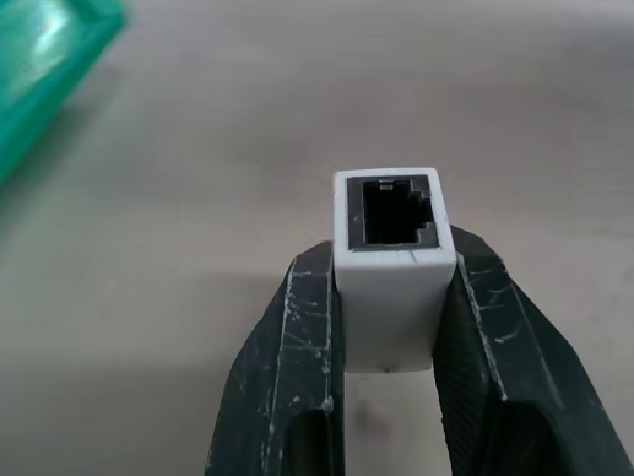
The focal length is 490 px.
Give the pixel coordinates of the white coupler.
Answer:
(393,237)

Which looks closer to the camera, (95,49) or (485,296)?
(485,296)

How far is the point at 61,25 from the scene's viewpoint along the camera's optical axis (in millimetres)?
142

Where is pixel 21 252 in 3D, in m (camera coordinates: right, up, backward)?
(-0.075, -0.004, -0.126)

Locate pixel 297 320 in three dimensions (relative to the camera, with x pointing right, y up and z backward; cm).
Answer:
(-0.3, -1.2, -6.9)

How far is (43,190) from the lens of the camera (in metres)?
0.141

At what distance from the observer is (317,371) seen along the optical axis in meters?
0.062

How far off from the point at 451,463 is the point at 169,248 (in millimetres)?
86

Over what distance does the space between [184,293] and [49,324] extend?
0.030 meters

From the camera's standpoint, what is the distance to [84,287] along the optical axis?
11.9 cm

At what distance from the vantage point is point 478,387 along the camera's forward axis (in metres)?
0.061

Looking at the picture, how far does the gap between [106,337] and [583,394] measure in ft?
0.310

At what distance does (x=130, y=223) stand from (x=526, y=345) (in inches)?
4.18

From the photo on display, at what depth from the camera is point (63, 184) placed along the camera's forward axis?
0.143m

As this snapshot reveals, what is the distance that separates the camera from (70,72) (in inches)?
5.57

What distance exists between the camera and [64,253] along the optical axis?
0.126 metres

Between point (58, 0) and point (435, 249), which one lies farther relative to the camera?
point (58, 0)
